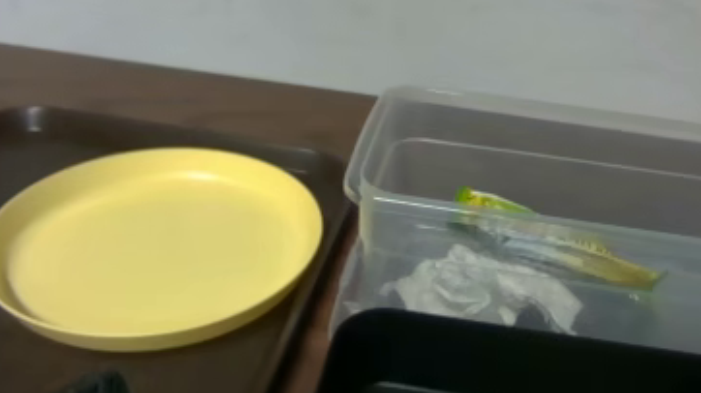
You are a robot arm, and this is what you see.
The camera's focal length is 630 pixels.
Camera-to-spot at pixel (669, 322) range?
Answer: 0.312 metres
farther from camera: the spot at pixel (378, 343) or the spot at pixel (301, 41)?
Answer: the spot at pixel (301, 41)
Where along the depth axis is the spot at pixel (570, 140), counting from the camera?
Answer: 0.361 metres
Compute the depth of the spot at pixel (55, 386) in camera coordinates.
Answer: 0.309 metres
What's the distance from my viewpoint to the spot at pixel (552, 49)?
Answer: 0.550 metres
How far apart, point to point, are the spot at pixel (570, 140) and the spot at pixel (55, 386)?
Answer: 0.297 metres
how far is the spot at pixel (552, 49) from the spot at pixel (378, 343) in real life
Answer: 0.364 metres
